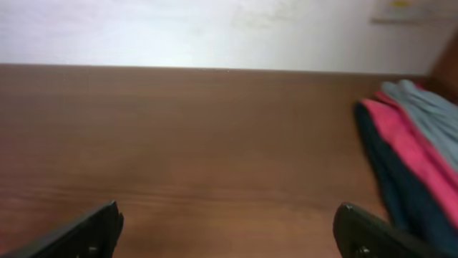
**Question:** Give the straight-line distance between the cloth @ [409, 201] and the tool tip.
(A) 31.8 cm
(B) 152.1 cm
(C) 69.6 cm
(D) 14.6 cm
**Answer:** (A)

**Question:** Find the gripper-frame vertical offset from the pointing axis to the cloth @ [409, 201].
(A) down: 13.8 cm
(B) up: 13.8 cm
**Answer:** (A)

